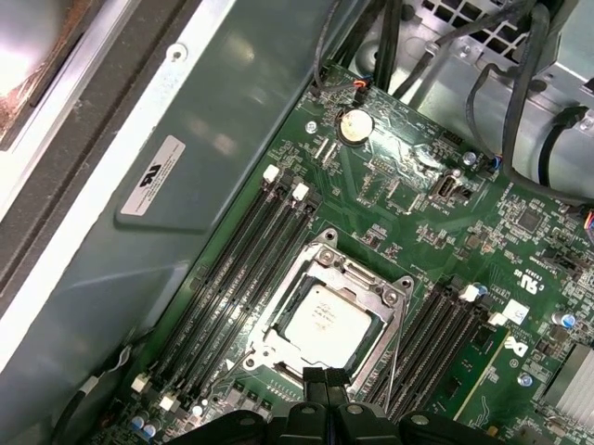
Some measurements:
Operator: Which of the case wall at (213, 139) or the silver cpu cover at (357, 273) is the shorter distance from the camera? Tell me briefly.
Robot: I'd say the case wall.
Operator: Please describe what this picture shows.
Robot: The picture shows the inside of a metal computer case with a green circuit board, a processor in its socket, black memory slots, and cables, with a black gripper at the bottom edge.
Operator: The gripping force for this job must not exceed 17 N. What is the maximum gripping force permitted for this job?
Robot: 17 N.
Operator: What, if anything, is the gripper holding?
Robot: Nothing visible.
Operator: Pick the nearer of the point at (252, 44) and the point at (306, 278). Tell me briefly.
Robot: Closer: the point at (252, 44)
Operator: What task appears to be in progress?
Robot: Computer assembly or disassembly.
